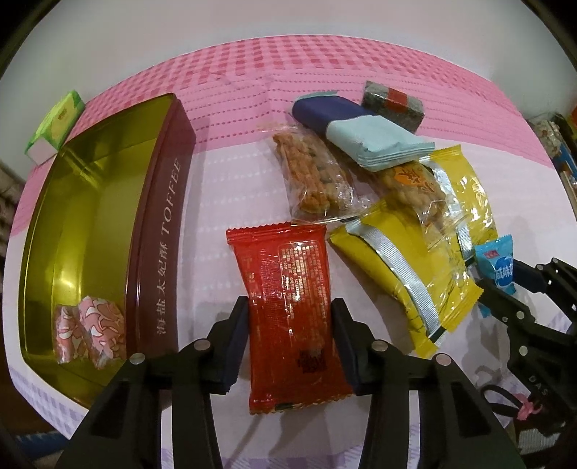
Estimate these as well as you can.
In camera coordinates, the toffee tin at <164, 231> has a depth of 13 centimetres.
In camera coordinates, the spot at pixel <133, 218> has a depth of 15 centimetres.
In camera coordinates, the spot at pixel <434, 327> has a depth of 10 centimetres.
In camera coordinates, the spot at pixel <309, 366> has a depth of 11 centimetres.
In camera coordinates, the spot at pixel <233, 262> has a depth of 14 centimetres.
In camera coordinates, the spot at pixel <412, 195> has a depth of 12 centimetres.
